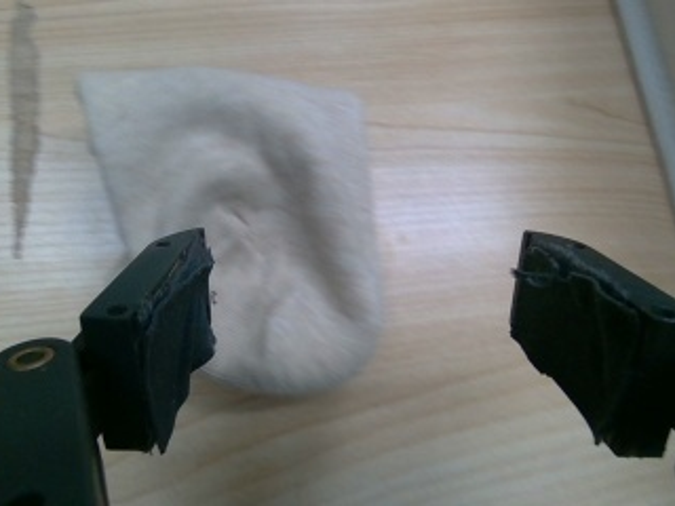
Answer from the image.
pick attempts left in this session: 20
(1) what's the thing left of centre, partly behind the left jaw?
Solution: a pale greyish cloth
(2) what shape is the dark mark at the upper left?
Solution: long narrow strip, pointed at the bottom
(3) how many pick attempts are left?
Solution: There are 20 pick attempts left.
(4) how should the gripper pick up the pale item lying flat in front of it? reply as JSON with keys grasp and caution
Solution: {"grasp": "pinch a raised fold and lift slowly", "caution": "don't press the fingertips hard into the surface underneath"}
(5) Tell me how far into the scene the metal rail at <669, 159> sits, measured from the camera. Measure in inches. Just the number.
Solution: 7.6
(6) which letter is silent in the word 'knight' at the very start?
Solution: the k
